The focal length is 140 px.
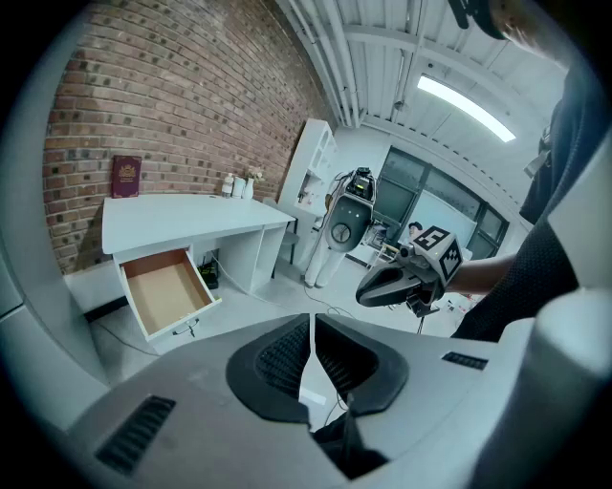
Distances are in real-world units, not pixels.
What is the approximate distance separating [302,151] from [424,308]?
1971 millimetres

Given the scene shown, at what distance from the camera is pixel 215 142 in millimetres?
839

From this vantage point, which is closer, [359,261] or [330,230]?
[330,230]

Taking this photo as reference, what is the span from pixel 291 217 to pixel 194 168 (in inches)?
33.76

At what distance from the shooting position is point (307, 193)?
7.694 feet

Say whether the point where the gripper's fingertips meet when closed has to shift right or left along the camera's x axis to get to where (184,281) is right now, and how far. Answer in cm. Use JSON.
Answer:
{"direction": "left", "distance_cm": 58.4}

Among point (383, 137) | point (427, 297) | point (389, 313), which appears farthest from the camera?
point (383, 137)

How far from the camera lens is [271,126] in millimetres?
1208

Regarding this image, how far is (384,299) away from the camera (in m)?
0.208

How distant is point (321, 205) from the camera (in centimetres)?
277.1

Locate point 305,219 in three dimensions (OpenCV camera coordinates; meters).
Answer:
(-0.039, -0.329, 1.814)

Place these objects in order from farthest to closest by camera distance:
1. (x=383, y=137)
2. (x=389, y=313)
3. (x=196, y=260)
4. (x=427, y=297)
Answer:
(x=383, y=137)
(x=389, y=313)
(x=196, y=260)
(x=427, y=297)

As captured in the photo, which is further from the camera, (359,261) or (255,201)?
(359,261)

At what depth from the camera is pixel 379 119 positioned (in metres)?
2.182

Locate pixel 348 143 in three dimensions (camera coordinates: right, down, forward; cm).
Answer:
(80.9, -206.0, 252.8)

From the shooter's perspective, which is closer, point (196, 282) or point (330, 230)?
point (196, 282)

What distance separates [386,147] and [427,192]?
4.265 ft

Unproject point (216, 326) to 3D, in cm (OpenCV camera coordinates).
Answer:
(-65.8, 58.3, 85.4)

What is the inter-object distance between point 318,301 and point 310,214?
1042mm

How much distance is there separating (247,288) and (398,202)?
10.486 feet

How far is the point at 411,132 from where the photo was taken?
2.037 meters

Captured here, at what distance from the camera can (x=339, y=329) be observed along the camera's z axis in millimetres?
80

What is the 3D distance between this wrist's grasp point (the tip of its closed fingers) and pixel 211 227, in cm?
64.9

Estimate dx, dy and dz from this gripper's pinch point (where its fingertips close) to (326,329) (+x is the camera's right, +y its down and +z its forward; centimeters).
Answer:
(0.4, 0.5, -1.9)

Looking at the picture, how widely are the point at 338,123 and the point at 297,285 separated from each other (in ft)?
10.526

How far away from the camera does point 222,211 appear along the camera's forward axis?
795 millimetres

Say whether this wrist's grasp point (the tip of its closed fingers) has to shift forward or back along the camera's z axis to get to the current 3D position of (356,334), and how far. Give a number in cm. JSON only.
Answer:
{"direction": "back", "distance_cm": 3.8}
